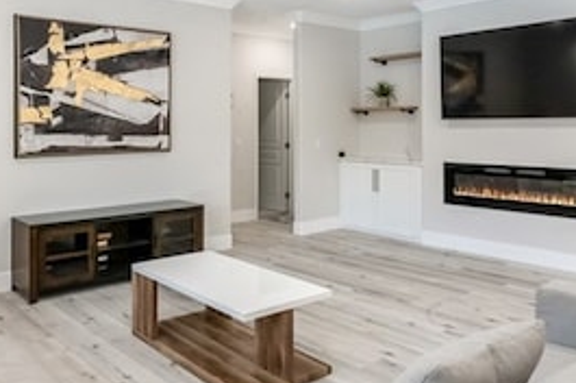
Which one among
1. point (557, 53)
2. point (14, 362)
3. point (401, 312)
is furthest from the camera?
point (557, 53)

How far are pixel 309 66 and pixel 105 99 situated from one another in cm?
273

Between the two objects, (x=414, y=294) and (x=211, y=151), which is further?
(x=211, y=151)

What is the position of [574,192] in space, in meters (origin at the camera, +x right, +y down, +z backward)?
(2.52, -0.03, -5.30)

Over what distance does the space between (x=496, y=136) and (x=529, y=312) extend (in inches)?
81.4

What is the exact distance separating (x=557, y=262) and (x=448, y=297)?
1496 mm

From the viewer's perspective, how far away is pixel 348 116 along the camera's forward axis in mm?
7289

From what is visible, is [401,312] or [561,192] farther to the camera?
[561,192]

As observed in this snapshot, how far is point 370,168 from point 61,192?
11.7ft

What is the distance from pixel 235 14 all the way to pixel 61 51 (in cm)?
264

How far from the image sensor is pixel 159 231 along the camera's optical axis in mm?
4890

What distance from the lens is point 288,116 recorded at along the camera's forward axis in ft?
26.8

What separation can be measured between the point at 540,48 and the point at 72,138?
4.20 metres

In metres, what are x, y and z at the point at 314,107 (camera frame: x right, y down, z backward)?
(0.29, -1.04, -6.84)

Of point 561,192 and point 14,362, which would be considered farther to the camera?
point 561,192

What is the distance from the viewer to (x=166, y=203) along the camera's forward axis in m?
5.25

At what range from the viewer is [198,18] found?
5.42 m

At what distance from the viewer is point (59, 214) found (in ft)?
15.1

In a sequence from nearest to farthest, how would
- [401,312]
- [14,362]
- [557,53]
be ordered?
1. [14,362]
2. [401,312]
3. [557,53]

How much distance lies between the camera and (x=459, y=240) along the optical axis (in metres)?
6.09

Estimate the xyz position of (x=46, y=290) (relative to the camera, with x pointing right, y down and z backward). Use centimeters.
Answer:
(-184, 73, -434)

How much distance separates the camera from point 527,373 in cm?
145

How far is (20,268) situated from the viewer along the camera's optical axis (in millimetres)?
4355
